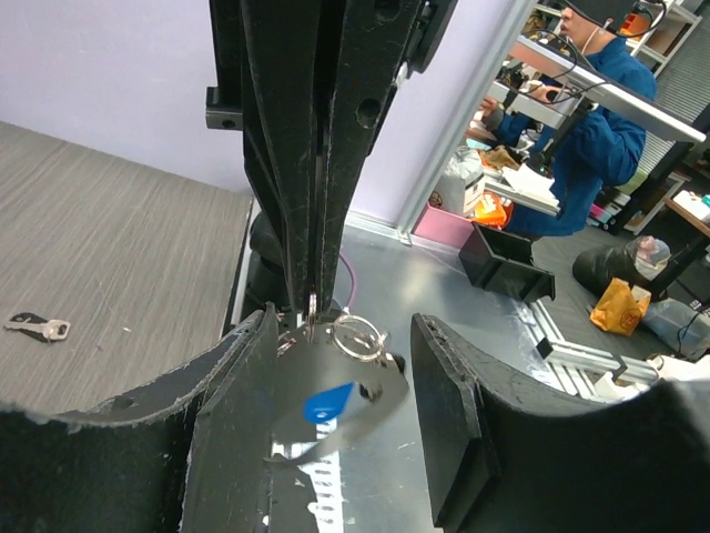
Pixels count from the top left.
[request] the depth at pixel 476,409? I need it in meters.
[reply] 0.072
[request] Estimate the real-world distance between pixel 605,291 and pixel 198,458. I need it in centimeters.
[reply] 341.7
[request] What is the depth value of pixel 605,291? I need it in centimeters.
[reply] 299.7
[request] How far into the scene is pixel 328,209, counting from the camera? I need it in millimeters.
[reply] 157
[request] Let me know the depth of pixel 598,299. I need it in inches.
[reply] 121.4
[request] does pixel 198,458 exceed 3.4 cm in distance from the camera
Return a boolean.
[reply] True
